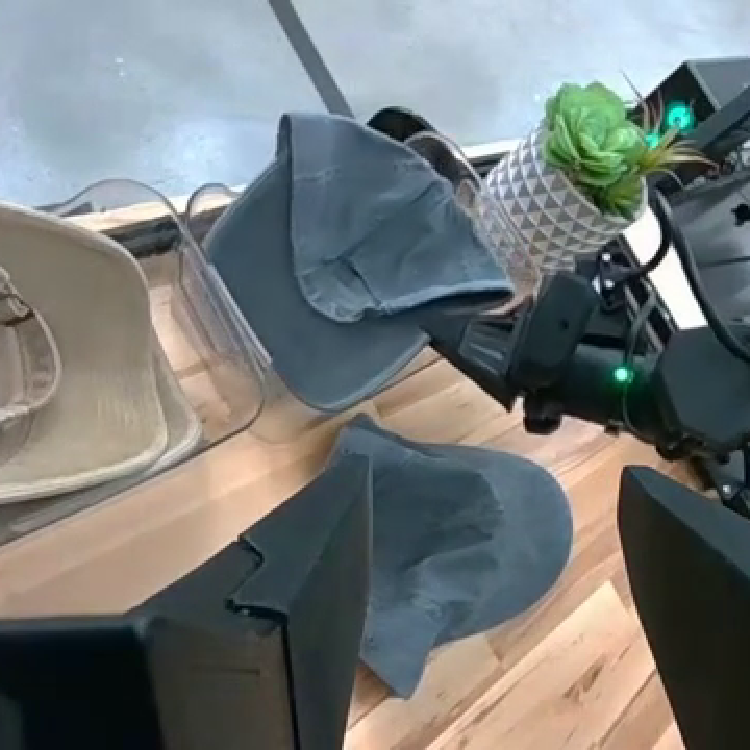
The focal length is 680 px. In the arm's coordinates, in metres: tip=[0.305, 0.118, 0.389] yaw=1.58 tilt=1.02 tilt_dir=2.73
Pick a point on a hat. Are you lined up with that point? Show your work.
Hat: pixel (346, 251)
Going straight down, the gripper lands at: (105, 704)
Error right in the image ≈ 0.078 m
Error up in the image ≈ 0.316 m
Image right, in the arm's axes = (cos(yaw), sin(yaw)) = (cos(1.58), sin(1.58)) = (-0.009, 1.000)
Image up, in the arm's axes = (-sin(yaw), cos(yaw)) = (-1.000, -0.009)
Move = error right × image right + error up × image up = 0.078 × (-0.009, 1.000) + 0.316 × (-1.000, -0.009) = (-0.317, 0.075) m
New position = tip + move = (0.305, 0.118) + (-0.317, 0.075) = (-0.012, 0.193) m
Distance to move = √((-0.317)² + 0.075²) = 0.326 m
Lined up (within 0.02 m)? 0.326 ≥ 0.02, so no
